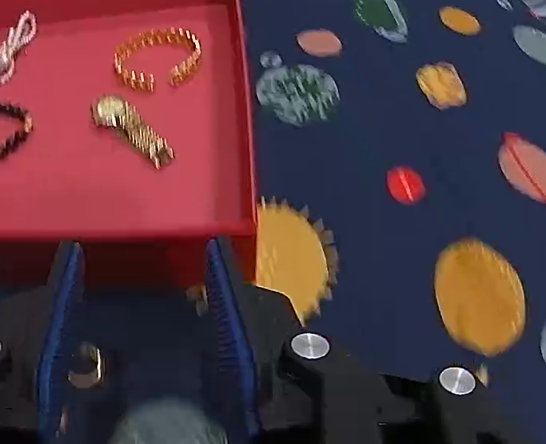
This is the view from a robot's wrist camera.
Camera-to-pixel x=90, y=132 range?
27.6 cm.
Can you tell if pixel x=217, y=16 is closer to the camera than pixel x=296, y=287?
No.
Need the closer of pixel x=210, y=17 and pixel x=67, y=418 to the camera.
Pixel x=67, y=418.
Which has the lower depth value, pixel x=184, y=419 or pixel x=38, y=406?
Pixel x=38, y=406.
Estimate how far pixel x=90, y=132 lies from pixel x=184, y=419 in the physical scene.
17.6 cm.
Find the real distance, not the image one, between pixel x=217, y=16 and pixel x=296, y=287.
21.9 cm.
